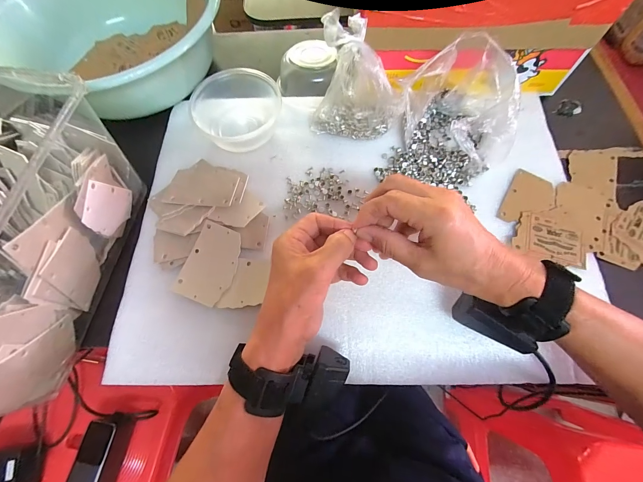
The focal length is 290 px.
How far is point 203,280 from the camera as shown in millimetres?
311

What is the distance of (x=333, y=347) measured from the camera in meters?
0.292

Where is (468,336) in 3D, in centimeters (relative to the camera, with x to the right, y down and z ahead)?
(14.9, 9.7, 29.3)

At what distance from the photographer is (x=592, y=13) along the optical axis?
1.041 feet

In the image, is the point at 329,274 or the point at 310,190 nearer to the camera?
the point at 329,274

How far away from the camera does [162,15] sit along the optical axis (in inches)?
21.79

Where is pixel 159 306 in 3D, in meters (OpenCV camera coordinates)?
(-0.170, 0.069, 0.302)

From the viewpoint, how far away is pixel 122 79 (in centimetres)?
31.6

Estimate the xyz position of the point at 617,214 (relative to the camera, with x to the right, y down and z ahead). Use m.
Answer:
(0.352, -0.032, 0.344)

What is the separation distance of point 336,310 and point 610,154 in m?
0.414

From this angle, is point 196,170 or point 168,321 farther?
point 196,170

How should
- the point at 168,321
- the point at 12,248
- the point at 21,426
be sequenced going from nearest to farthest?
the point at 12,248, the point at 168,321, the point at 21,426

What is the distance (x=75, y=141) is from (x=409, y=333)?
1.417ft

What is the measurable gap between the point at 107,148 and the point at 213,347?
0.828ft

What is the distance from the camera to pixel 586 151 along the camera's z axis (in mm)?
379

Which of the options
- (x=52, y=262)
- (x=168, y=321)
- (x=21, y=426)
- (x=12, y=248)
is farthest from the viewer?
(x=21, y=426)

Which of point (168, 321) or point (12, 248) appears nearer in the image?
point (12, 248)

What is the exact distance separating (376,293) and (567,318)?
15.5 cm

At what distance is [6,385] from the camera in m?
0.232

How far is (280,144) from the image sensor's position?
38.4cm

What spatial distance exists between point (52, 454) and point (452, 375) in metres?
0.682

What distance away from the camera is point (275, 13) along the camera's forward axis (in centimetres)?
57.9

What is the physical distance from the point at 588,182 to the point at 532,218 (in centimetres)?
10.3
